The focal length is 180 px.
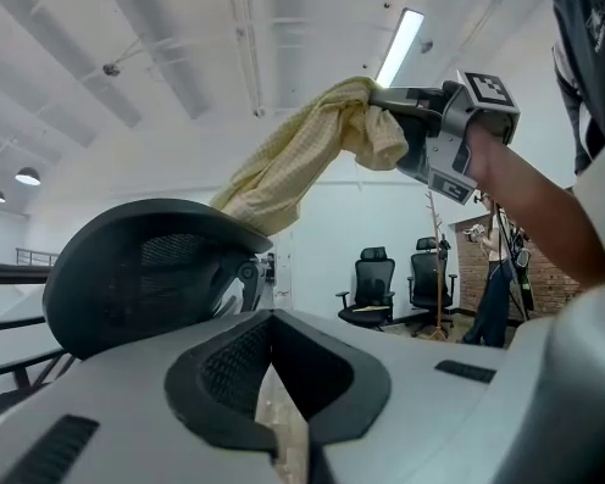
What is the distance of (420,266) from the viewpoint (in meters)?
2.45

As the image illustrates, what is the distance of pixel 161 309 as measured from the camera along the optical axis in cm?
15.6

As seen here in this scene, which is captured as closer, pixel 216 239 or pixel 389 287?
pixel 216 239

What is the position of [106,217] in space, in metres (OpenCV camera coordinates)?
(-0.137, -0.013, 0.085)

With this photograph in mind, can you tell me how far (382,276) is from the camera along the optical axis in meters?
2.28

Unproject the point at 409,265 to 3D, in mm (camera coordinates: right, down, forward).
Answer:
(1662, 382, 2777)

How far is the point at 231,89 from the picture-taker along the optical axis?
2.10 meters

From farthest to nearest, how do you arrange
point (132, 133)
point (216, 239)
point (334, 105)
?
1. point (132, 133)
2. point (334, 105)
3. point (216, 239)

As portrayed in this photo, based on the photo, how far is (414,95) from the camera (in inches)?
6.93

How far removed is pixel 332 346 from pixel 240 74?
2939 mm

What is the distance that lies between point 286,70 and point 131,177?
3.30 metres

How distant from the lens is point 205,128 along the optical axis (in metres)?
2.57

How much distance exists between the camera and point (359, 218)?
110.07 inches

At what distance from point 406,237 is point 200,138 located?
3826 millimetres

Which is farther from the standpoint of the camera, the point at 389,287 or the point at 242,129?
the point at 242,129

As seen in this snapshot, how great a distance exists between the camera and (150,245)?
4.66 inches

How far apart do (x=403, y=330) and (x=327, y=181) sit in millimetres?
2411
